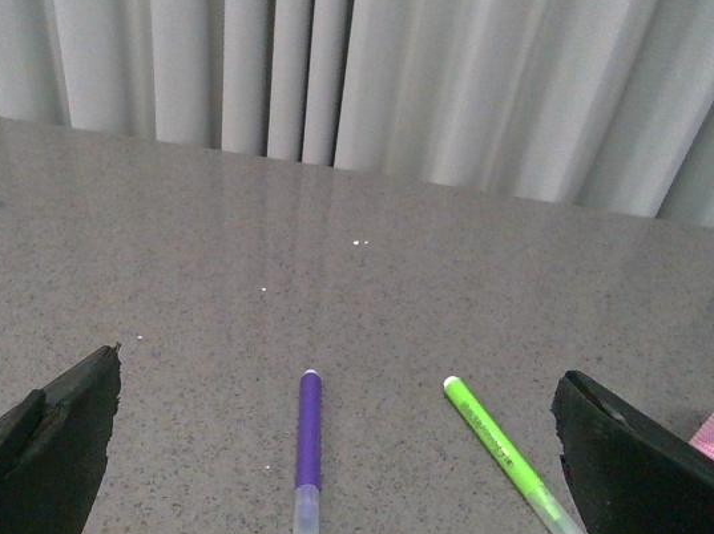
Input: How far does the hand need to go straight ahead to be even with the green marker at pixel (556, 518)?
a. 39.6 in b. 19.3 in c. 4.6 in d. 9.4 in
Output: c
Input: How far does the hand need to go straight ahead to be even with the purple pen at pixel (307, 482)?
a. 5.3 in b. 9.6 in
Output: a
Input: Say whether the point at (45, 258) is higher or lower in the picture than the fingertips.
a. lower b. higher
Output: b
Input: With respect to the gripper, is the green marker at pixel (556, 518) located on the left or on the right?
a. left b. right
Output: b
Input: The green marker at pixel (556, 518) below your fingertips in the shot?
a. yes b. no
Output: a
